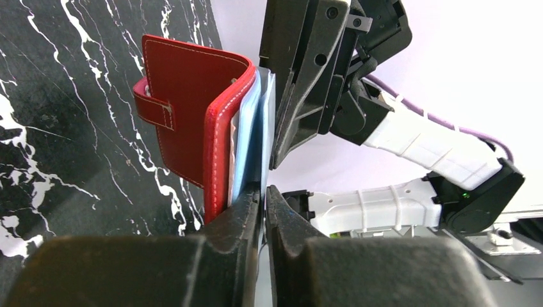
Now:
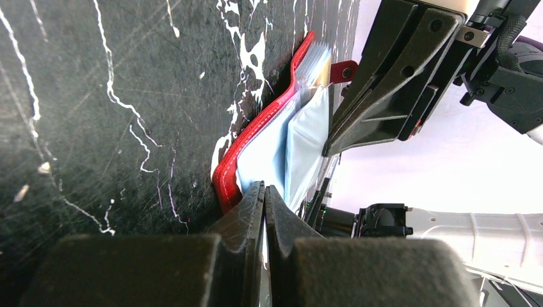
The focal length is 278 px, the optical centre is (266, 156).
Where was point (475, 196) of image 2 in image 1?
[378, 159]
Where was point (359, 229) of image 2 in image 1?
hidden
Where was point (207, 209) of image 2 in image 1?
moved
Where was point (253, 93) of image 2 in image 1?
[5, 141]
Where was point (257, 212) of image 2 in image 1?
on the gripper
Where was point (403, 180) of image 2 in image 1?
[317, 165]
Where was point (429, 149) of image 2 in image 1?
hidden
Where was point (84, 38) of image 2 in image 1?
out of view
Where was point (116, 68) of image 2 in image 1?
out of view
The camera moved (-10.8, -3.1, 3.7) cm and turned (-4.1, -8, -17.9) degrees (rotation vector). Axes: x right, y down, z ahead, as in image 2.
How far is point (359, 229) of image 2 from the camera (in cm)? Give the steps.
Match in image 1: hidden, so can't triangulate
Depth ≈ 44.9 cm
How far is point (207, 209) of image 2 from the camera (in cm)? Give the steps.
Match in image 1: it moved, so can't triangulate
Depth ≈ 11.4 cm
